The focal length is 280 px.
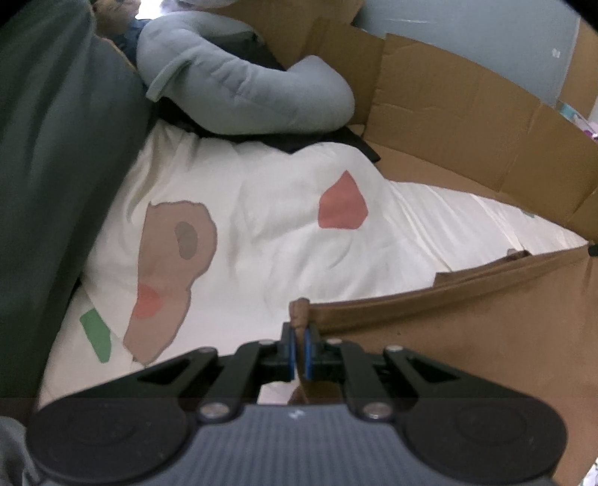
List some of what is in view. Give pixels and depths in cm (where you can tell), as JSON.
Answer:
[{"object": "grey curved pillow", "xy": [239, 94], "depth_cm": 22.9}, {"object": "brown garment", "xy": [467, 329]}, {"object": "white sheet", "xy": [262, 232], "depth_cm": 24.0}, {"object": "dark green cloth", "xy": [49, 168]}]

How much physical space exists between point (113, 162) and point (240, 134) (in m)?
0.15

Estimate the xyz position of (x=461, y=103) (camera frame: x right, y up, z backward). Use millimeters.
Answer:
(269, 245, -331)

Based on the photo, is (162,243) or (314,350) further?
(162,243)

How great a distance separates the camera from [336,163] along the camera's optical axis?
0.27m

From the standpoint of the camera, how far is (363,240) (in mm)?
263

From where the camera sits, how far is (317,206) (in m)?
0.25

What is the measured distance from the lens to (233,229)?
0.776ft

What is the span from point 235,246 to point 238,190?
0.179 ft

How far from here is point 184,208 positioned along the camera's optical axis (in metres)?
0.24

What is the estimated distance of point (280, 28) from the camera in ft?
1.06

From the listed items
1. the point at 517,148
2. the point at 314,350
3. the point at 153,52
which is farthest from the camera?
the point at 517,148

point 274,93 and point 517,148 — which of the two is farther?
point 517,148

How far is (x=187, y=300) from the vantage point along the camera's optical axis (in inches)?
8.83

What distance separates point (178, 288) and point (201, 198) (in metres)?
0.08

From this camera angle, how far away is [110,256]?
0.717ft

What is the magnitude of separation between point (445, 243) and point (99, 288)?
1.271 ft

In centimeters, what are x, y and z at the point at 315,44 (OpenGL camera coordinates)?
(3.5, 33.2, -33.8)
